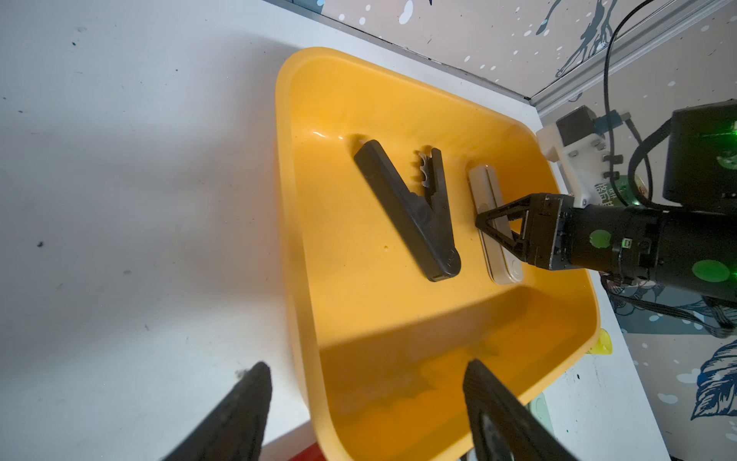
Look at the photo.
How far is the black pliers seen at column 407, row 216 from the end of the gripper fingers?
a: 15.6 cm b: 34.0 cm c: 10.6 cm d: 23.0 cm
Answer: a
